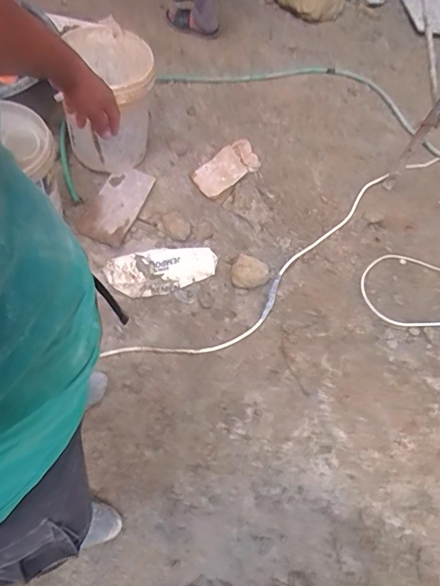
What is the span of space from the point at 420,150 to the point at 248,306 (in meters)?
1.048

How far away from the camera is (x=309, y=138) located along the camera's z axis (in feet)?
6.346

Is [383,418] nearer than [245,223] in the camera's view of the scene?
Yes

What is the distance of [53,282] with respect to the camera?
36.5 cm

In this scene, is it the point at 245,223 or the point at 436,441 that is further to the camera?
the point at 245,223

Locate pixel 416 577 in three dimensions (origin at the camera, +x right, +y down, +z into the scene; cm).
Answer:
(50.7, 73.4, 120.9)

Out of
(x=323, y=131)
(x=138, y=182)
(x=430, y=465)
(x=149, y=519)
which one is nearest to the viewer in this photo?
(x=149, y=519)

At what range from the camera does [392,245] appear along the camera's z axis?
1713mm

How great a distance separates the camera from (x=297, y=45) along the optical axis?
2.230m

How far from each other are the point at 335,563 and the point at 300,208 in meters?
1.152

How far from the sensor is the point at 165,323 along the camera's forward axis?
1502mm

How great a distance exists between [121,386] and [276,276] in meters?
0.643

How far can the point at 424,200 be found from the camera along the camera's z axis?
5.810 ft

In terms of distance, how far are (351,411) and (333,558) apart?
0.413 m

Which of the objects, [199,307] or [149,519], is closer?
[149,519]

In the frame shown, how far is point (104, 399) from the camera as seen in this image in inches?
53.13

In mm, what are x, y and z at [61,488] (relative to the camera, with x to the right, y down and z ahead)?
(-224, 277, 664)

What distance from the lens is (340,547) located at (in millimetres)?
1237

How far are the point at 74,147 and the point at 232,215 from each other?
0.611 meters

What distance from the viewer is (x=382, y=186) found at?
1.782 m

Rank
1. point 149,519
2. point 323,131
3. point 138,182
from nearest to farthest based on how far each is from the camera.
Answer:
point 149,519 < point 138,182 < point 323,131

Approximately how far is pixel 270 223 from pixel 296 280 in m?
0.238

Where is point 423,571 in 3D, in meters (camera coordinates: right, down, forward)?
(0.530, 0.725, 1.221)
